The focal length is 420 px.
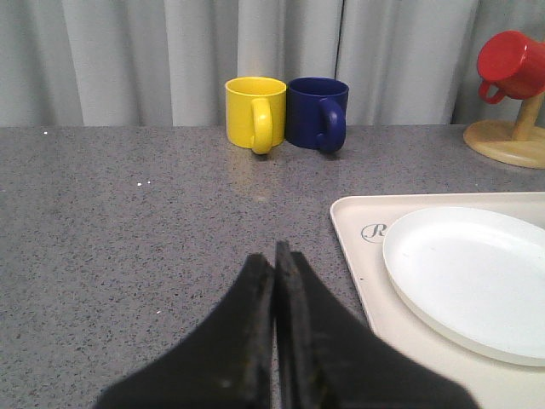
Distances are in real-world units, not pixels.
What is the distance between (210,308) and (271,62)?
41.1 centimetres

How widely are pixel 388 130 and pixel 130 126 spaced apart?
0.411m

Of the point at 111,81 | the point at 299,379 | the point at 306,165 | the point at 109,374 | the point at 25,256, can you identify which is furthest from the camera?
the point at 111,81

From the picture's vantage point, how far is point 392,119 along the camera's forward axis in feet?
2.299

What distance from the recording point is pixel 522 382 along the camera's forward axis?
28.8cm

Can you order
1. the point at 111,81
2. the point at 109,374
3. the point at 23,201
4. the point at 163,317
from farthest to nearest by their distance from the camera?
the point at 111,81
the point at 23,201
the point at 163,317
the point at 109,374

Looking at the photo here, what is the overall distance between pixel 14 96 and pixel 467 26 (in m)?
0.683

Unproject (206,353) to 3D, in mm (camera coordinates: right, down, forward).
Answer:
(-11, 28, 69)

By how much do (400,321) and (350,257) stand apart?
72 millimetres

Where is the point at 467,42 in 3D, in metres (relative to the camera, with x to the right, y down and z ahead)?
(0.294, -0.217, 0.637)

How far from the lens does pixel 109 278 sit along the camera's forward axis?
367mm

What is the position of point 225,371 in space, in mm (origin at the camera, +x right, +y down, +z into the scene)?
(-7, 28, 63)

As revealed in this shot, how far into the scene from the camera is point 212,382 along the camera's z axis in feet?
0.197

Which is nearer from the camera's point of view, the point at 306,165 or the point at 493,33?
the point at 306,165

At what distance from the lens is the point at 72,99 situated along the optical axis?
66.4 centimetres

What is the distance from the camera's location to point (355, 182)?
1.717 ft

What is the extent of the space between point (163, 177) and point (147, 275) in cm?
17.9

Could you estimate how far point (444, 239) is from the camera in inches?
16.64

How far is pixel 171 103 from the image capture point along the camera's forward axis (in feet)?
2.198

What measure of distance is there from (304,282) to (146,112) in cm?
63.8

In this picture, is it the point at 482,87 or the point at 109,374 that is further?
the point at 482,87

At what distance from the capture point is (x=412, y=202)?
476 mm

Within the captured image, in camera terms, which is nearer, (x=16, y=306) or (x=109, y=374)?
(x=109, y=374)
